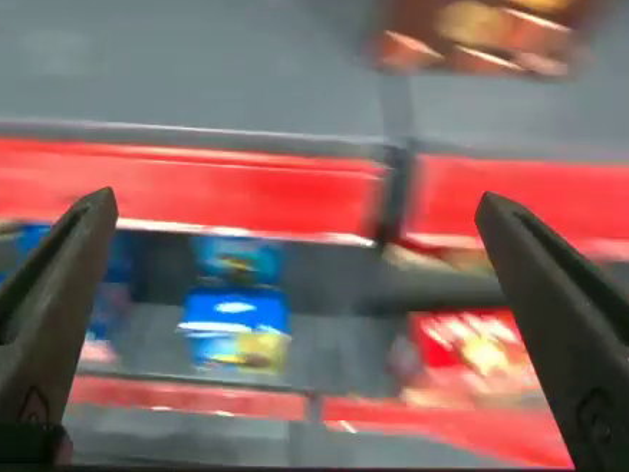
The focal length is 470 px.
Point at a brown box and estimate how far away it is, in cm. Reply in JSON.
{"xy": [487, 17], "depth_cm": 19.9}
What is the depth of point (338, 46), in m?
0.24
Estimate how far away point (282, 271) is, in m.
0.62
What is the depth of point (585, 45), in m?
0.24
